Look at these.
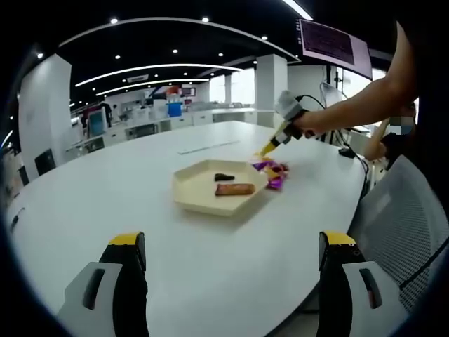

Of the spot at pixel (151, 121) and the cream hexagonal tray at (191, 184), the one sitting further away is the spot at pixel (151, 121).
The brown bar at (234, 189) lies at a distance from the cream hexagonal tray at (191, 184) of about eleven centimetres.
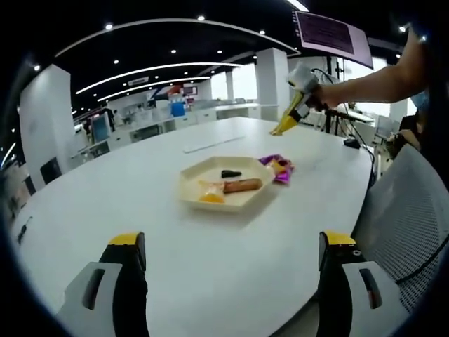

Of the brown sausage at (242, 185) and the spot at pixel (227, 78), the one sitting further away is the spot at pixel (227, 78).
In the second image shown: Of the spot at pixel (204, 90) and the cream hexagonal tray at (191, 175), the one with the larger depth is the spot at pixel (204, 90).
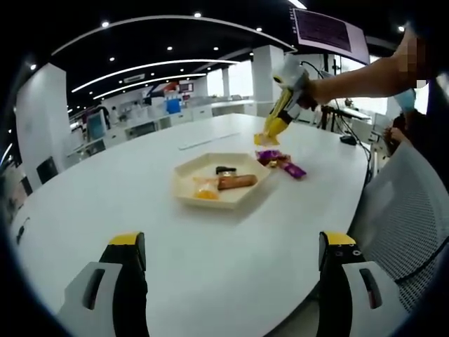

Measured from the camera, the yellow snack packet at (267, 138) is thirty-three centimetres away.
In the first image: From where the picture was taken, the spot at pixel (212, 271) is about sixteen centimetres away.
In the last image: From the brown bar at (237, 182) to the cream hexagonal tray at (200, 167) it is thirteen centimetres.
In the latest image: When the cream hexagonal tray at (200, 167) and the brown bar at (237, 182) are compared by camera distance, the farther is the cream hexagonal tray.
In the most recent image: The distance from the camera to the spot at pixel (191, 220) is twenty-five centimetres.
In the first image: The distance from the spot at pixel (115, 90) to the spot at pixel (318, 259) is seven hundred sixty-seven centimetres.
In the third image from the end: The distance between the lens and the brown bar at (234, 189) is thirty-one centimetres.
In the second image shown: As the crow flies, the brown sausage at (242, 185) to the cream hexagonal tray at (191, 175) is fourteen centimetres.
